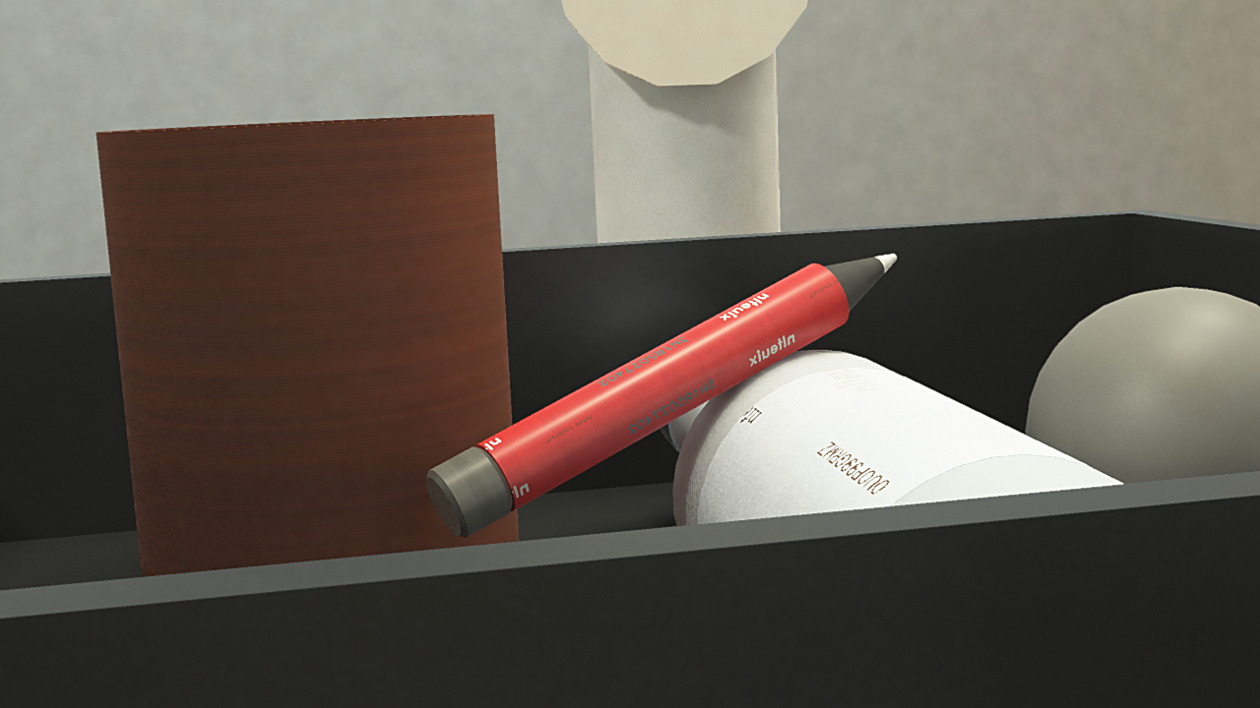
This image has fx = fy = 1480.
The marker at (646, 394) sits 0.29m from the camera.
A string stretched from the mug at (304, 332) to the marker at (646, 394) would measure 0.07m.
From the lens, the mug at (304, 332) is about 0.28m away.
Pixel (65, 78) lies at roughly 3.22m from the camera.
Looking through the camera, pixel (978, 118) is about 3.68m away.
